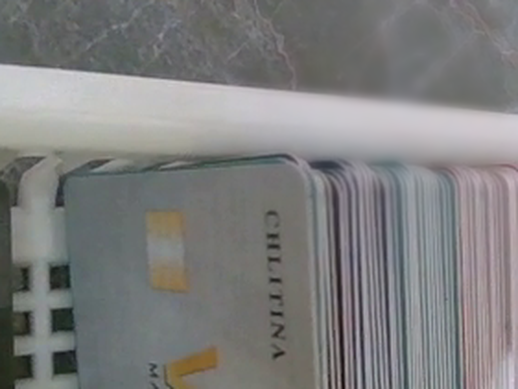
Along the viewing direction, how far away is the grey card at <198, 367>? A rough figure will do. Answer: roughly 97 mm
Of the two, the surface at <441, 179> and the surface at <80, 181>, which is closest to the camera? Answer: the surface at <441, 179>
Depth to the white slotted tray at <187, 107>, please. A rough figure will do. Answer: roughly 94 mm
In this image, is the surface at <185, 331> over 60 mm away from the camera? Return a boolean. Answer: true
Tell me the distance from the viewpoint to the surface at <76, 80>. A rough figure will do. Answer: roughly 89 mm
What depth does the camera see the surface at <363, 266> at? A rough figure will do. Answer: roughly 89 mm
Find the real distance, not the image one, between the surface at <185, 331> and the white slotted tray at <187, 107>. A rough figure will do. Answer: roughly 30 mm
